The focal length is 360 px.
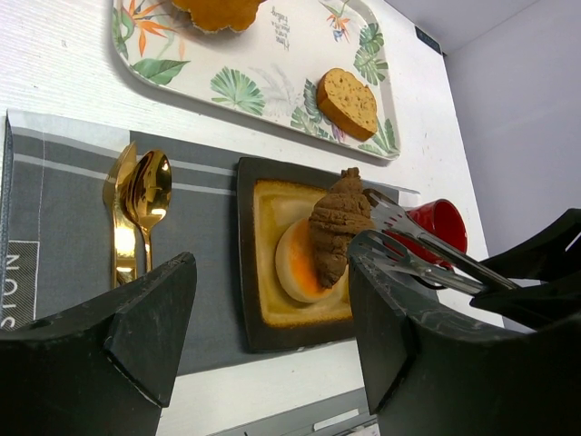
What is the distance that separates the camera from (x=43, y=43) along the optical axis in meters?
0.30

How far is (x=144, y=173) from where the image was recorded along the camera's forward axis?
29.8 cm

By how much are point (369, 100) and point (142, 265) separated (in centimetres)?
41.3

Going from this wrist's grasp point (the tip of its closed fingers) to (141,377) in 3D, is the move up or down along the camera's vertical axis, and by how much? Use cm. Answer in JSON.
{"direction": "down", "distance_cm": 2.4}

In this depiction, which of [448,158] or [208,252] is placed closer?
[208,252]

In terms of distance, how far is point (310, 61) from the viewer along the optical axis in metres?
0.51

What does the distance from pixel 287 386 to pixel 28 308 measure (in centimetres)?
24.7

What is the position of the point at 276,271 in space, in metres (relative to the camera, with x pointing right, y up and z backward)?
(-0.008, -0.052, -0.375)

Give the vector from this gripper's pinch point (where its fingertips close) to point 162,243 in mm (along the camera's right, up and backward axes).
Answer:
(-104, -3, -171)

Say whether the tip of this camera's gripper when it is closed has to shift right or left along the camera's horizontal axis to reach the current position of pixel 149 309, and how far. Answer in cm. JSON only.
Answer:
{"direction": "left", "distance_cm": 3.2}

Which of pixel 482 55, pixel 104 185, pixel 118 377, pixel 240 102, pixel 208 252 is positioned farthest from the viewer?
pixel 482 55

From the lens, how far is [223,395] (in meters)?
0.33

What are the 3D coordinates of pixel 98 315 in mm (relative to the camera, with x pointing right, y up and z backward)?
(-43, -22, -82)

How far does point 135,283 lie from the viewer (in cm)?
10.6

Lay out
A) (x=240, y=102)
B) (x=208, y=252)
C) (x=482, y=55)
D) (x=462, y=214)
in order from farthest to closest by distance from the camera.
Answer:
(x=482, y=55)
(x=462, y=214)
(x=240, y=102)
(x=208, y=252)

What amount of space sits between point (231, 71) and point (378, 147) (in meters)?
0.27

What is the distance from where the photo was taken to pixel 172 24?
383 mm

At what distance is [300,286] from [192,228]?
0.12 metres

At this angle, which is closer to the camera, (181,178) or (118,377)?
(118,377)

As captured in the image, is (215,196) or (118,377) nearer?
(118,377)

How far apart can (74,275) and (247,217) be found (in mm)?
159

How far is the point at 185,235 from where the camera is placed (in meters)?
0.34

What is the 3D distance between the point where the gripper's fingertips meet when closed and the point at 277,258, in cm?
22.2

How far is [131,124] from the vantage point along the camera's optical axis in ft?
1.09

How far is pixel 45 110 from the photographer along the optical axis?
291mm

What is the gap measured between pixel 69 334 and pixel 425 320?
7.2 cm

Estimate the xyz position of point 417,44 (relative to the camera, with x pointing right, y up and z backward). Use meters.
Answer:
(0.296, 0.393, -0.782)
